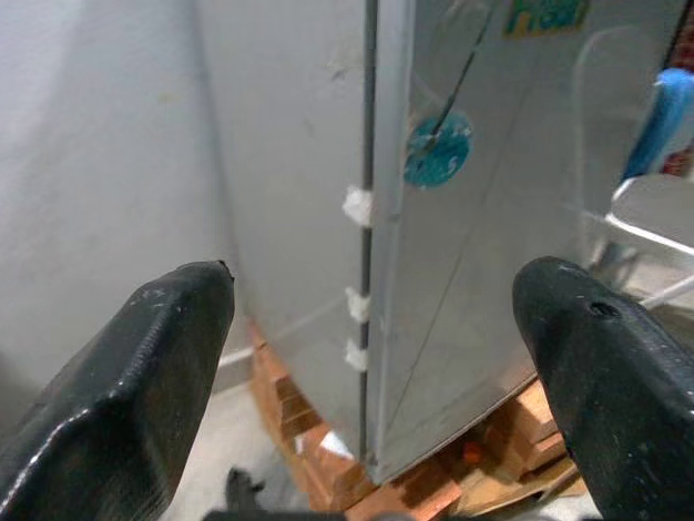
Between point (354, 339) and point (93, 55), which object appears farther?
point (93, 55)

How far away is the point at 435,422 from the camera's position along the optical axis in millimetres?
687

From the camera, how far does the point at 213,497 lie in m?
0.85

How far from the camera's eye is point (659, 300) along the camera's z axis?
75.2cm

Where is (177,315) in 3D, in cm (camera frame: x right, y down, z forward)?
(-2.7, 0.9, 7.1)

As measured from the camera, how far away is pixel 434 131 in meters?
0.39

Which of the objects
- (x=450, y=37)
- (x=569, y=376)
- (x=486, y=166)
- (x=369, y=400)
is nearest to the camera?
(x=569, y=376)

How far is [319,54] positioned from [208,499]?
0.82m

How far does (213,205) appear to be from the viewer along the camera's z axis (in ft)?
2.81

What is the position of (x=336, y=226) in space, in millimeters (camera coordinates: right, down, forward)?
(-11, -34, 458)

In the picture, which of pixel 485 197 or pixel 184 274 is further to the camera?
pixel 485 197

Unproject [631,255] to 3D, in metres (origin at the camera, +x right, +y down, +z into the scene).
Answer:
(0.627, -0.011, 0.982)

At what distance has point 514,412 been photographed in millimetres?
821

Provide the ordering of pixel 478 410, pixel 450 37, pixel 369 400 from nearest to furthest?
1. pixel 450 37
2. pixel 369 400
3. pixel 478 410

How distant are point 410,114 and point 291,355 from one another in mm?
534

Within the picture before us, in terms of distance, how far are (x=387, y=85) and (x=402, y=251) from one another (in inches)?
6.24

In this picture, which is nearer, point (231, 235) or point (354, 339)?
point (354, 339)

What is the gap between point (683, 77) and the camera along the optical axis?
0.97m

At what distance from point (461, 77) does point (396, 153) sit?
8.3 centimetres

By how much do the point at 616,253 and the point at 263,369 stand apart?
2.607 feet

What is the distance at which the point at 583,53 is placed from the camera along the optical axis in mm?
449

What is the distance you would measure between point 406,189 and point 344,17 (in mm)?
147

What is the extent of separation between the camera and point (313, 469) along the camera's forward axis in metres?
0.76
